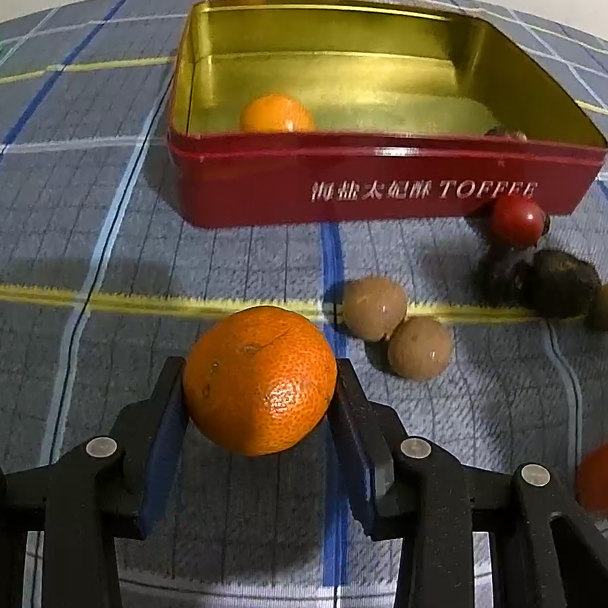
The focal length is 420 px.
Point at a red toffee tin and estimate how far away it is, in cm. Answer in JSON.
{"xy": [383, 189], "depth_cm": 17.7}
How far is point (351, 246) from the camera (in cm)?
18.4
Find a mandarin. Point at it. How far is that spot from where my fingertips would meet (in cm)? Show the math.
Where the fingertips would meet: pixel (256, 368), depth ≈ 13.1 cm
Mandarin: pixel (258, 381), depth ≈ 9.4 cm
Forward = object depth - fingertip depth = 9.4 - 13.1 = -3.7 cm
Right of the fingertips ≈ 0.1 cm
Down from the fingertips ≈ -0.7 cm
Distance = sqrt(forward^2 + right^2 + down^2) = sqrt((-3.7)^2 + 0.1^2 + (-0.7)^2) = 3.8 cm
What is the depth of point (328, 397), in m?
0.101
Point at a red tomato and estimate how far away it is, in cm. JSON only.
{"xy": [515, 220], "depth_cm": 17.0}
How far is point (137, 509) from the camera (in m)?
0.064
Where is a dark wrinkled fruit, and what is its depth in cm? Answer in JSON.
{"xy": [559, 281], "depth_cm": 14.6}
